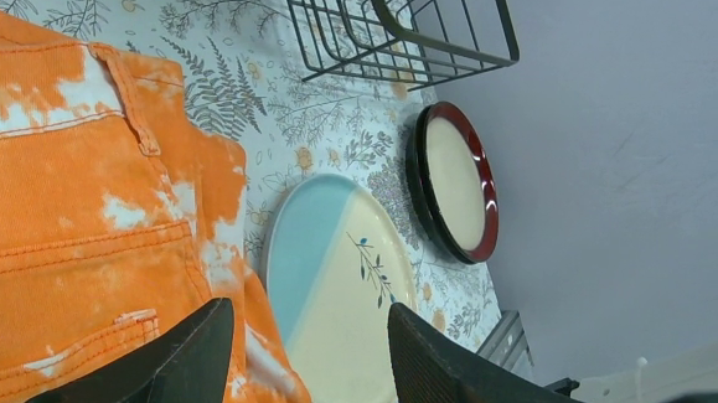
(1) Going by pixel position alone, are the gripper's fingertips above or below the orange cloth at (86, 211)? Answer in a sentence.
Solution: The gripper's fingertips appear below the orange cloth at (86, 211) in the picture.
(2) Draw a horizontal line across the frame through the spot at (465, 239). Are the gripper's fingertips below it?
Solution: Yes.
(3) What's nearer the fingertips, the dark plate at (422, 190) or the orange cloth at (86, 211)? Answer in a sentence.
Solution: The orange cloth is nearer.
